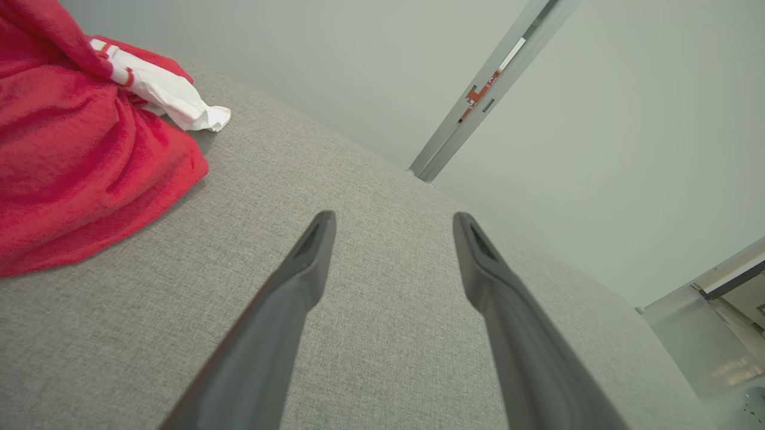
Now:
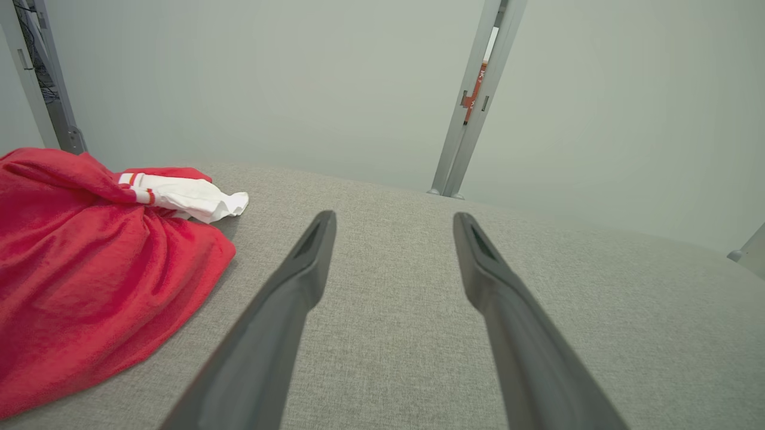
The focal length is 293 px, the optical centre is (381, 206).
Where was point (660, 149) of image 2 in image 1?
[617, 202]
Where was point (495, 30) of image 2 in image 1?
[521, 40]
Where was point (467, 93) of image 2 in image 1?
[476, 89]
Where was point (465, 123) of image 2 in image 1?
[460, 120]
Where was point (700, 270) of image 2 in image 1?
[616, 316]
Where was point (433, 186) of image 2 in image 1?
[411, 166]
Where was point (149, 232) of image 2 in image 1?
[118, 118]
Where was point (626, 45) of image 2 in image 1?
[629, 99]
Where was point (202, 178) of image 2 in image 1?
[183, 76]
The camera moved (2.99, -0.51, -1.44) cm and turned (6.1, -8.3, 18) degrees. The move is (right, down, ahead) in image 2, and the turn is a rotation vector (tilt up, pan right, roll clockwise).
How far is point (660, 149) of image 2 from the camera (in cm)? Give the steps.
In image 1: (617, 202)
Lens distortion: too large to triangulate
Depth ≈ 71.2 cm
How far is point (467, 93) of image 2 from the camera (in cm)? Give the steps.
In image 1: (476, 89)
Lens distortion: small
Corrected for the turn = (476, 89) rotated by (-6.1, 8.3, -18) degrees = (482, 89)
Parallax in x = 482 - 467 = 15 px
Pixels from centre = 482 - 381 = 101 px
Depth = (focal length × move right - pixels from centre × move ahead) / parallax = (293 × 2.99 - 101 × (-1.44)) / 15 = (876.07 - (-145.44)) / 15 = 1021.51 / 15 = 68.1 cm
